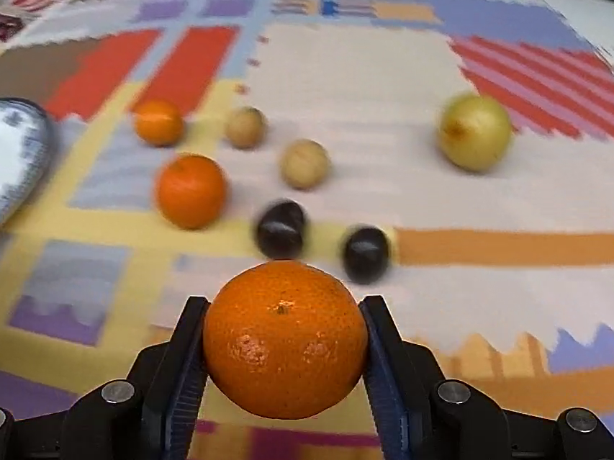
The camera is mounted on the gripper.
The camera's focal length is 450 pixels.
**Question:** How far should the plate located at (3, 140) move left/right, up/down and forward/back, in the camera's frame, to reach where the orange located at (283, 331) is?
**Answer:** 229 mm to the right, 71 mm down, 217 mm back.

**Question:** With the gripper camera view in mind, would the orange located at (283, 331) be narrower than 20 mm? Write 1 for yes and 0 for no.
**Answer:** 0

